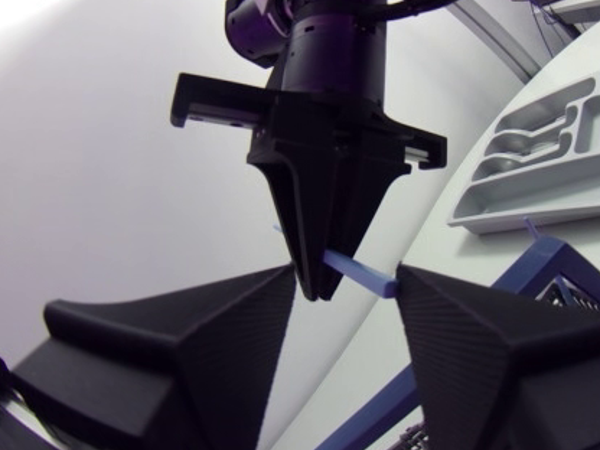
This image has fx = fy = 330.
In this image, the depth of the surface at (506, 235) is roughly 43.3 cm.
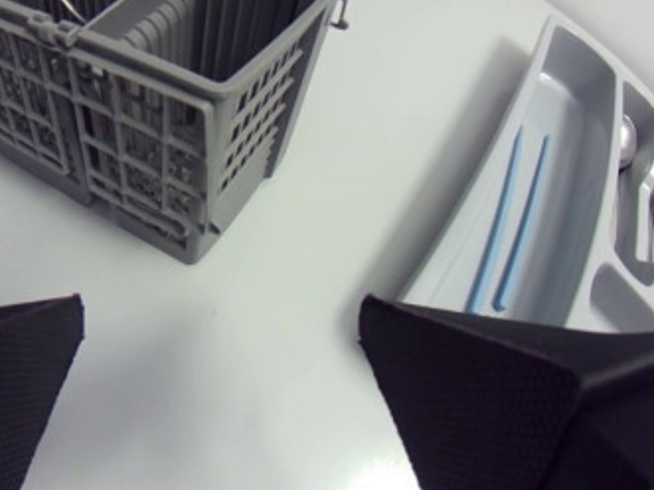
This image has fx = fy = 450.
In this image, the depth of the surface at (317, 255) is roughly 22.9 cm.
